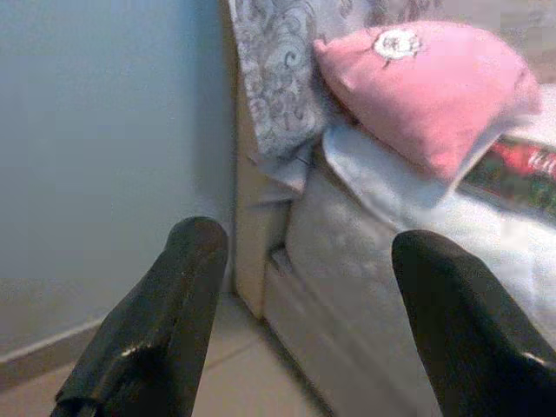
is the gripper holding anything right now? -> no, it's empty
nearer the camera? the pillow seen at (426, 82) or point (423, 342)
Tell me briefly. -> Out of the pillow seen at (426, 82) and point (423, 342), closest to the camera is point (423, 342).
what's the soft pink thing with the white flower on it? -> a pillow
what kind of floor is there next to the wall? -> it's a light tiled floor.
